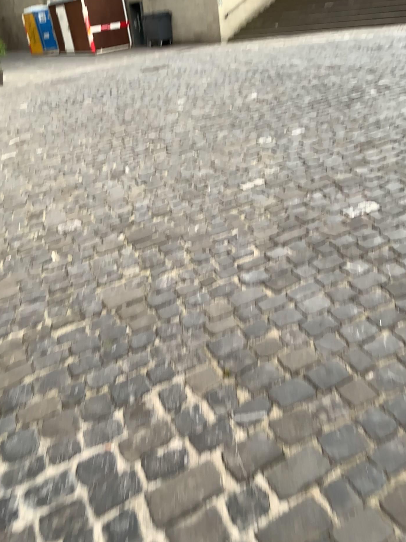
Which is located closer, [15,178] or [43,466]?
[43,466]

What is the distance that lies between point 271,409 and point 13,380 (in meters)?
1.16

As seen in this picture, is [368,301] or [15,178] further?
[15,178]

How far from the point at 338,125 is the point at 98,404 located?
3.83 metres

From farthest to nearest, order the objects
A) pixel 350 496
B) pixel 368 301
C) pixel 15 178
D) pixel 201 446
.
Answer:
pixel 15 178, pixel 368 301, pixel 201 446, pixel 350 496

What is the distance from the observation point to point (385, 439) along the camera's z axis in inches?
60.5

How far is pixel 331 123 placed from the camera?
4.75 m

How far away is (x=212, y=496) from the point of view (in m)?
1.47

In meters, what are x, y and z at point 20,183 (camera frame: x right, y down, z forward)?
(-1.77, -0.85, 4.53)

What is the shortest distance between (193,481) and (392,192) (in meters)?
2.39

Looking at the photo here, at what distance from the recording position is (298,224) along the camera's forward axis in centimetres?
291

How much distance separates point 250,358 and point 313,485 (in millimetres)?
620

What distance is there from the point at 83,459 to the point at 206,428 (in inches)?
17.8

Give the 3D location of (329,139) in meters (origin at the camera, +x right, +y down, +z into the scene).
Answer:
(1.17, -1.22, 4.33)

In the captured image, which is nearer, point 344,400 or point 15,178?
point 344,400

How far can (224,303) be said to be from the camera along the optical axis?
233cm

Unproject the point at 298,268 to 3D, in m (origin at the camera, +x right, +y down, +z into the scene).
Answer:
(0.51, -0.01, 2.48)

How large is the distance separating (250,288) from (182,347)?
0.52m

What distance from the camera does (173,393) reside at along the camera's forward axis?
1.87 m

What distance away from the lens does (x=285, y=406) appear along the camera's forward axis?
5.63 feet

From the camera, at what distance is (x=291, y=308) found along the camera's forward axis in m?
2.21

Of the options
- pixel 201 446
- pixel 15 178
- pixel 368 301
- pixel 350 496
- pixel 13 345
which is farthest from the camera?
pixel 15 178

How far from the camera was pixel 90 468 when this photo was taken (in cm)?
165
